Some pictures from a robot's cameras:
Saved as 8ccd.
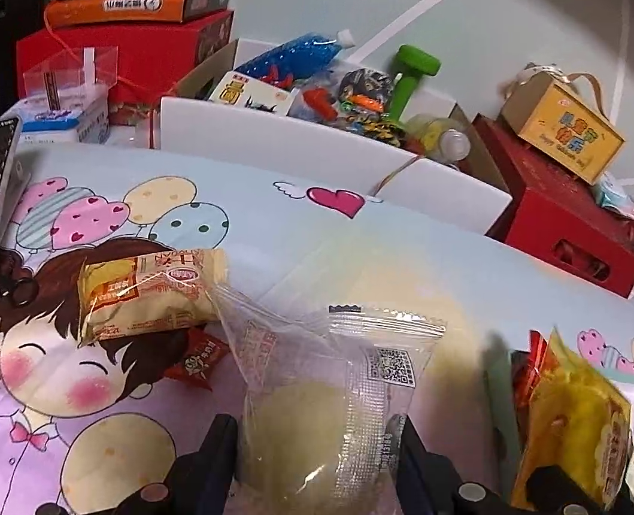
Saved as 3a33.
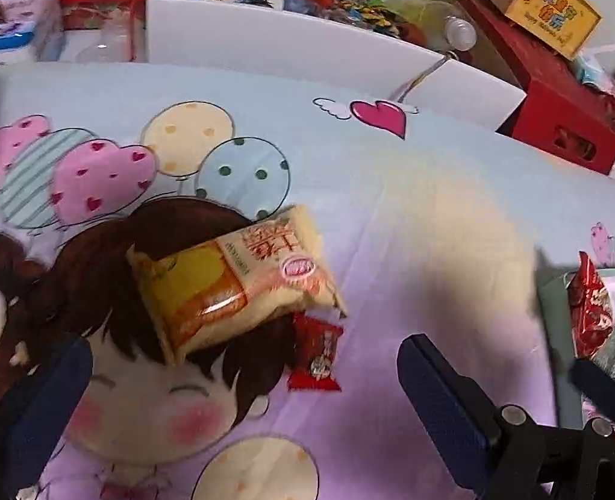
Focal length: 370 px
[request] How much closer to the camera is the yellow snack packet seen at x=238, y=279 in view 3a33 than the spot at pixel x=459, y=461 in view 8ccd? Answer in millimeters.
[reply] 47 mm.
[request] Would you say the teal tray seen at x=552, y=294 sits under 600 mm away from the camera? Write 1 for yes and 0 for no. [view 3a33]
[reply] 1
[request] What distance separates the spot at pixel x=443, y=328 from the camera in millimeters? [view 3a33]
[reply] About 220 mm.
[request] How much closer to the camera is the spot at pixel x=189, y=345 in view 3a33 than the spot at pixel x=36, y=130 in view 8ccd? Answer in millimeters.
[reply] 194 mm.
